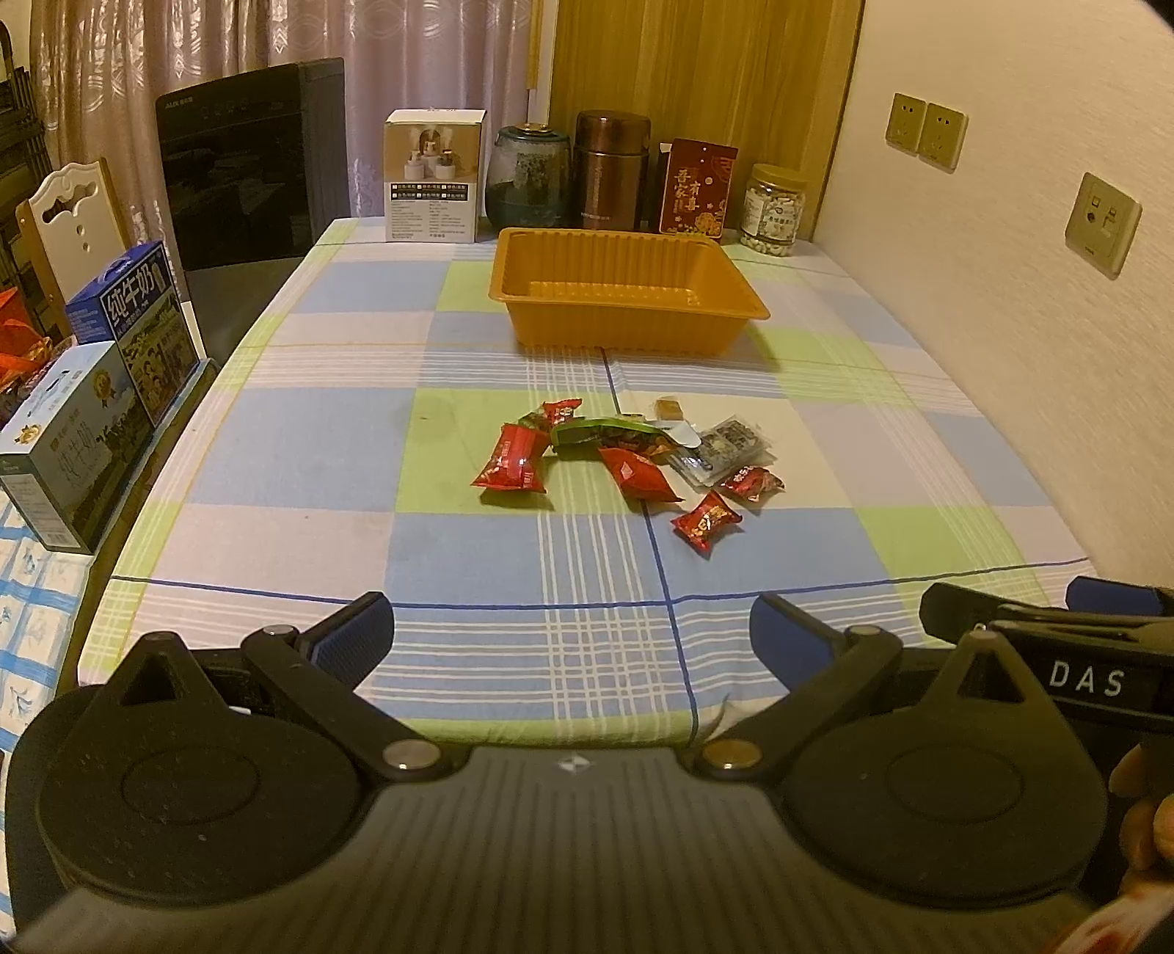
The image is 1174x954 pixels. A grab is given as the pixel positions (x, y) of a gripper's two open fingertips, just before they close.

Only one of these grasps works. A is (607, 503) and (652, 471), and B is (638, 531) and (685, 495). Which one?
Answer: A

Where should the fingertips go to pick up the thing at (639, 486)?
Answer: [[599, 486], [668, 475]]

